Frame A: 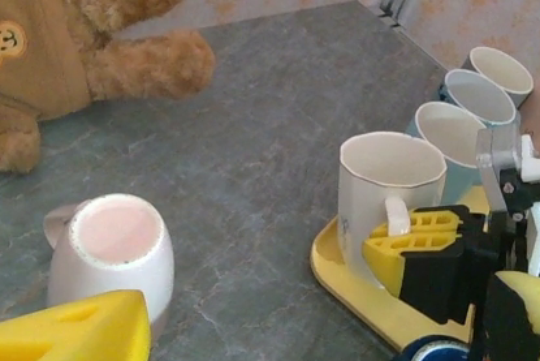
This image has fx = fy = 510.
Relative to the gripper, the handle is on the right.
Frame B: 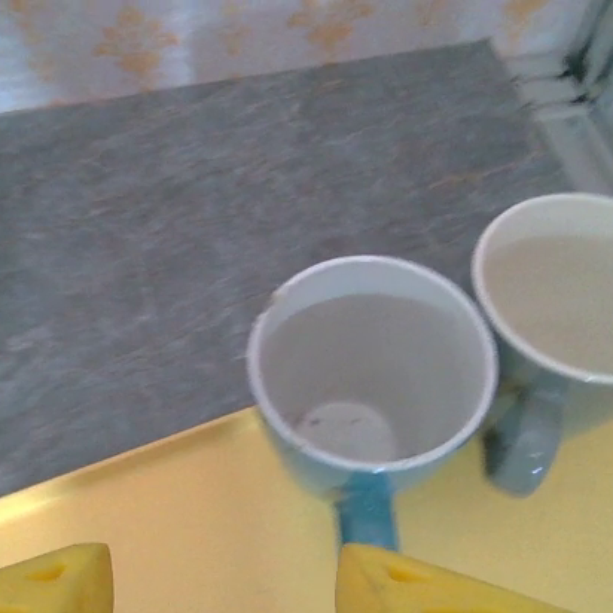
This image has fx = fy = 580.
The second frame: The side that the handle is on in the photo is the right.
